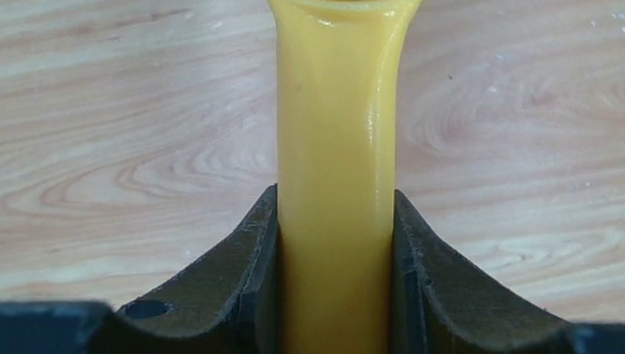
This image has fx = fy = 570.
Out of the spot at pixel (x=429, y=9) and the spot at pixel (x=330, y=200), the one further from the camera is the spot at pixel (x=429, y=9).
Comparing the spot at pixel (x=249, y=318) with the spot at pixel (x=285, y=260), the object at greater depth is the spot at pixel (x=285, y=260).
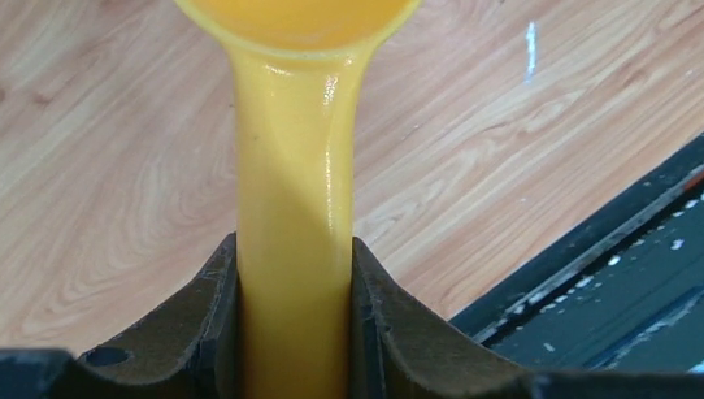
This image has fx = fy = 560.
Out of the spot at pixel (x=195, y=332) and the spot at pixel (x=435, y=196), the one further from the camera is the spot at pixel (x=435, y=196).
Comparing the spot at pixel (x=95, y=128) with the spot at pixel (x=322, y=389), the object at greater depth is the spot at pixel (x=95, y=128).
